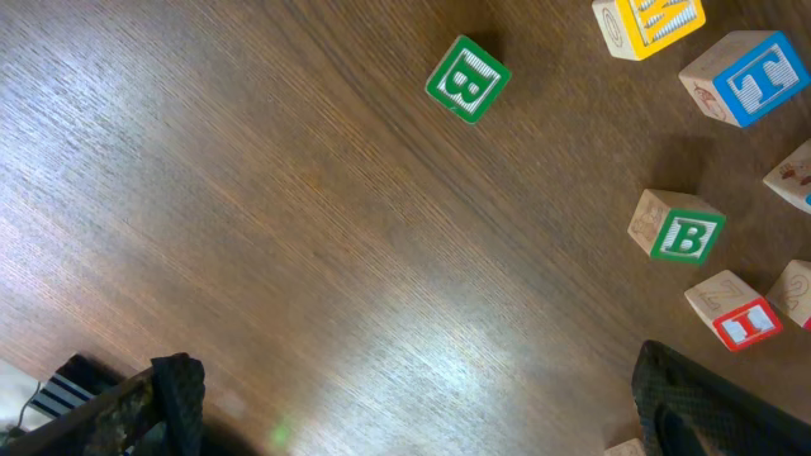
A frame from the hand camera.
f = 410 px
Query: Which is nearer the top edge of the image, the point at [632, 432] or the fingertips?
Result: The fingertips.
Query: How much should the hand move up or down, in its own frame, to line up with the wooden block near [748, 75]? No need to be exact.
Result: Up 0.05 metres.
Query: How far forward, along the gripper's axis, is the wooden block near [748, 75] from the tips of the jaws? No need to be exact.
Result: 0.12 metres.
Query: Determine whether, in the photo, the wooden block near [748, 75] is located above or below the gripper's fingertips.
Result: Above.
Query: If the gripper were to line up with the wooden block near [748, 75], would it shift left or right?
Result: Right.
